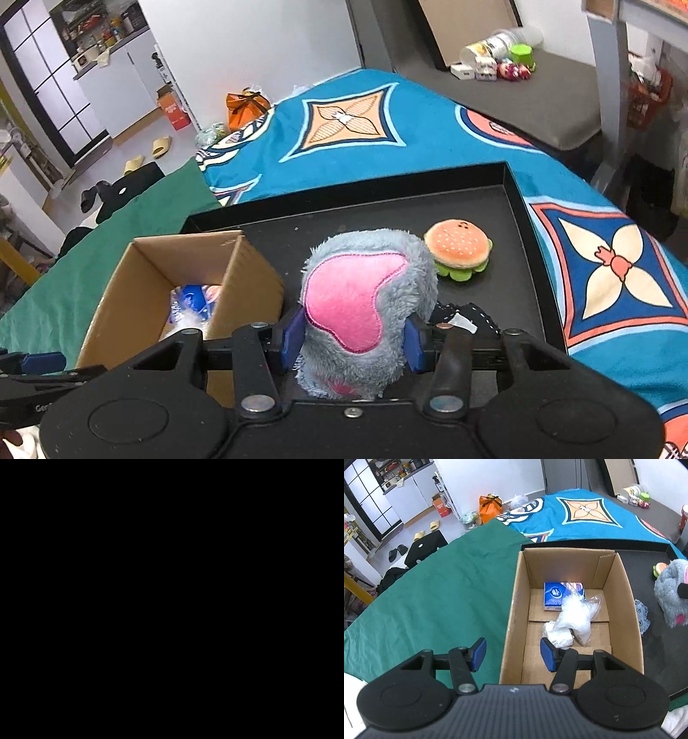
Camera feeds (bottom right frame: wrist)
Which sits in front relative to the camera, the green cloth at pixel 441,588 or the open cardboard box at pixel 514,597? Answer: The open cardboard box.
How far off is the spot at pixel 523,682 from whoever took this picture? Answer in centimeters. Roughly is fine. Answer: 22 cm.
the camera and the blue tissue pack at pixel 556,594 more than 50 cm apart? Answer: No.
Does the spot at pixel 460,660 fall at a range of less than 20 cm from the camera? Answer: Yes.
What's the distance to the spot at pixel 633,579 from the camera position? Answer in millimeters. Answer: 272 mm.
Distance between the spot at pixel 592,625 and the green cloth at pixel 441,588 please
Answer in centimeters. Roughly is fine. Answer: 36 cm.
